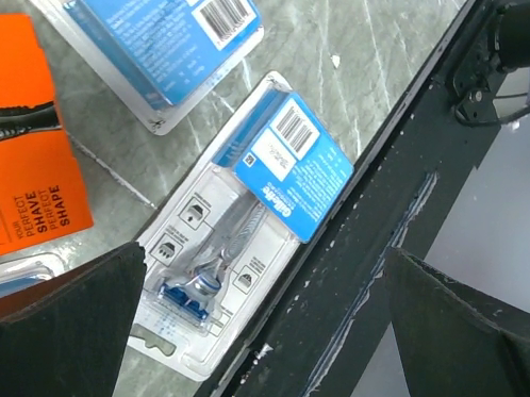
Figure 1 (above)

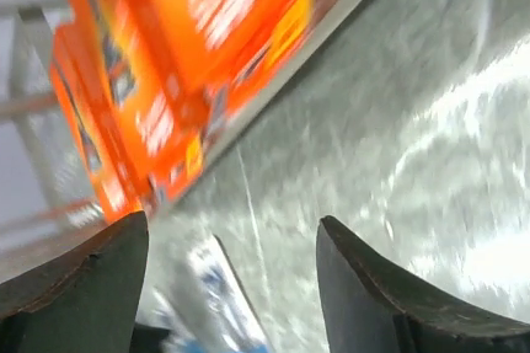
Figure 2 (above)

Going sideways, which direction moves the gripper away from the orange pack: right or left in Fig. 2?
right
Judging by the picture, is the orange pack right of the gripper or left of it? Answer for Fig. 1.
left
